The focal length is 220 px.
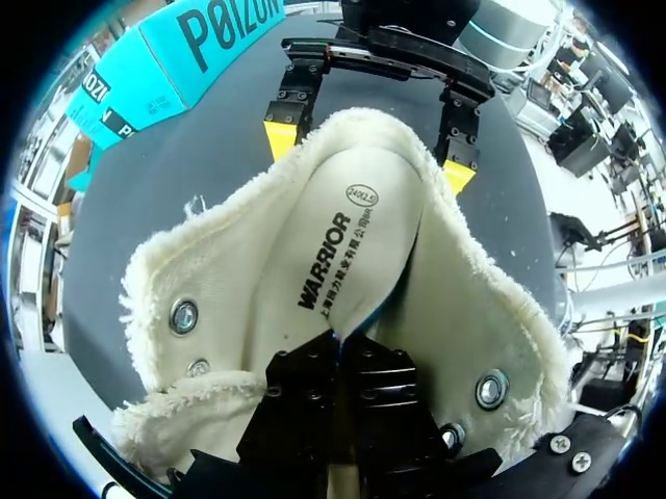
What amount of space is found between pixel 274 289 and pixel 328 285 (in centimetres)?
2.6

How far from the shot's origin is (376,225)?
0.355ft

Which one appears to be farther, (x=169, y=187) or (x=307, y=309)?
(x=169, y=187)

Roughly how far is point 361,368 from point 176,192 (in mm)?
199

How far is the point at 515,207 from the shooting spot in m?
0.136

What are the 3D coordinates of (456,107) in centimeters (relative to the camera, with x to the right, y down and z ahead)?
(7.4, -9.4, 10.0)

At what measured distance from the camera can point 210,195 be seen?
0.485ft

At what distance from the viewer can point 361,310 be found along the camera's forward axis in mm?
100

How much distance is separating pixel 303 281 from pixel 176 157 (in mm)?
198

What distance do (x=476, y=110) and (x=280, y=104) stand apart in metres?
0.126

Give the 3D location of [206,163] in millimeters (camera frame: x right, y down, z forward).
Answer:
(-117, -82, 156)

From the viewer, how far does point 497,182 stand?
0.141 metres

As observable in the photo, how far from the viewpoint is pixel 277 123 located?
0.111m

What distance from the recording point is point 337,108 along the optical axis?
0.532 feet

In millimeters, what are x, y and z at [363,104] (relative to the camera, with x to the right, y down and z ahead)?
(22, -136, 163)

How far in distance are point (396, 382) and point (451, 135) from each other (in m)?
0.132

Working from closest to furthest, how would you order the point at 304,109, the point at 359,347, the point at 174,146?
1. the point at 359,347
2. the point at 304,109
3. the point at 174,146

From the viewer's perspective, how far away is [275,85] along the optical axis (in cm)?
17.8

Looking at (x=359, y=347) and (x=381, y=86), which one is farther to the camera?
(x=381, y=86)

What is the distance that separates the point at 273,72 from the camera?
18.7 cm

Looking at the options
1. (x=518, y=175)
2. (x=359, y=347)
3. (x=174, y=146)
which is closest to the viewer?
(x=359, y=347)

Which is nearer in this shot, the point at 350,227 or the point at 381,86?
the point at 350,227

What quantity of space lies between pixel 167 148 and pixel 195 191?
10.3cm
